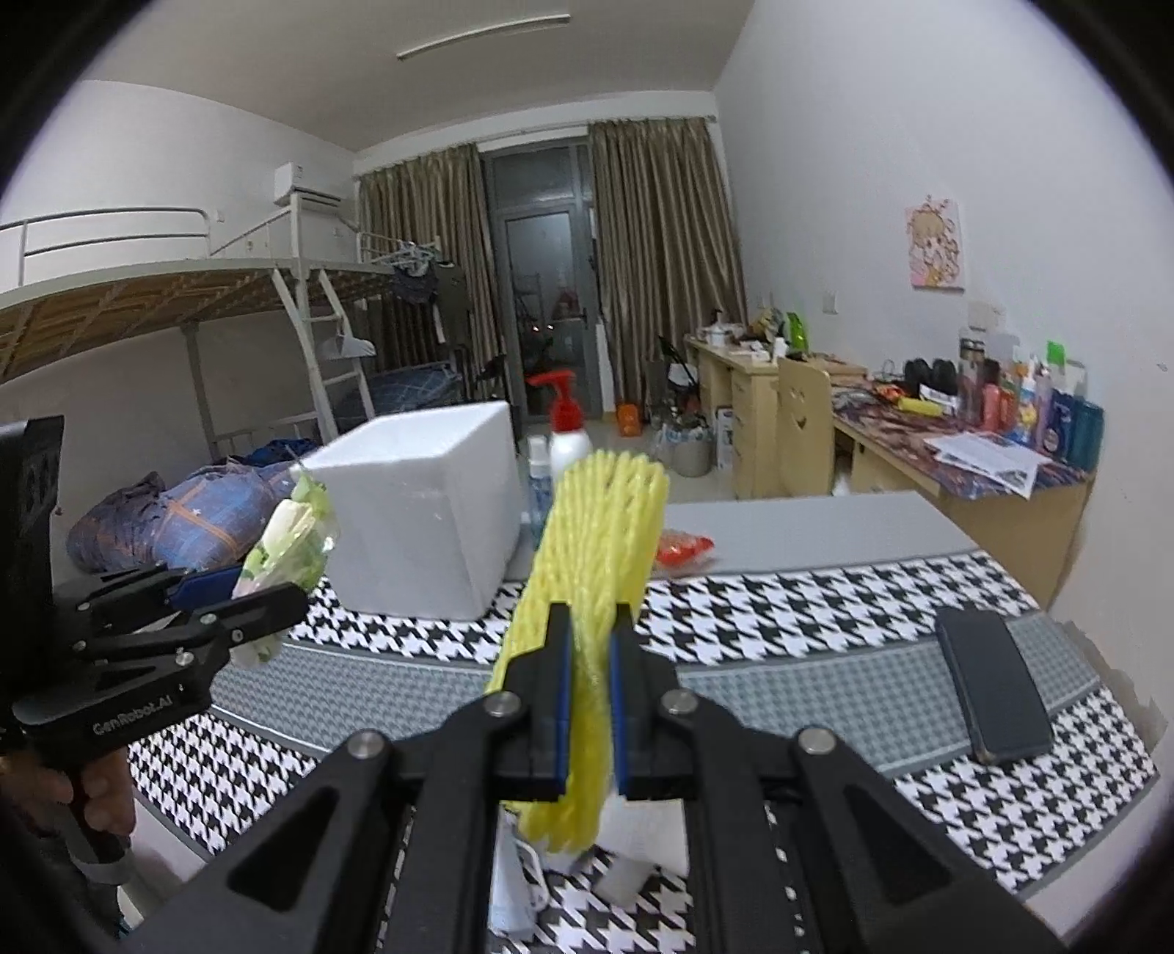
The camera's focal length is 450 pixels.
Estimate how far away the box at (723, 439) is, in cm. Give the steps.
True size: about 37.6 cm
Edge pixels: (723, 407), (723, 470)
Size in the image = 470 - 407 = 63 px
Depth = focal length * true size / size in the image = 450 * 37.6 / 63 = 268.6 cm
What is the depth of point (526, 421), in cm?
412.6
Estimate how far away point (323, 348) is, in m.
1.862
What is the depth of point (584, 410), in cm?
409.3
